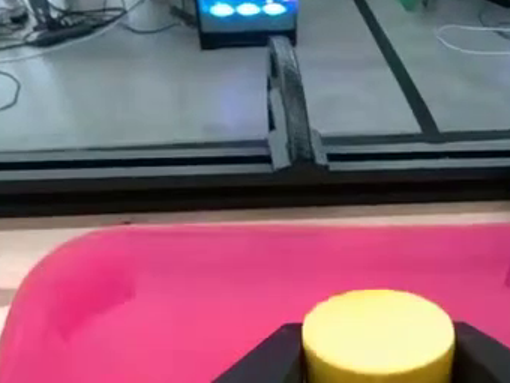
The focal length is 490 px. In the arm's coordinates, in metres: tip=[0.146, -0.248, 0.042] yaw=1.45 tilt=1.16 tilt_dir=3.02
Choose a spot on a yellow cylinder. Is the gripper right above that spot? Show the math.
Yellow cylinder: pixel (378, 334)
Going straight down, the gripper lands at: (371, 344)
Offset right in the picture ≈ -0.001 m
Offset up in the picture ≈ -0.010 m, after correcting for the viewing angle (in raw pixels, the point is above the landing spot)
Picture right, in the arm's axes = (cos(yaw), sin(yaw)) = (cos(1.45), sin(1.45)) = (0.121, 0.993)
Picture up, in the arm's axes = (-sin(yaw), cos(yaw)) = (-0.993, 0.121)
Move = offset right * picture right + offset up * picture up = -0.001 * (0.121, 0.993) + (-0.010) * (-0.993, 0.121) = (0.010, -0.002) m
Goal = tip + move = (0.146, -0.248) + (0.010, -0.002) = (0.156, -0.250) m
Distance to move = sqrt(0.010^2 + (-0.002)^2) = 0.010 m
Lined up (within 0.02 m)? 0.010 < 0.02, so yes
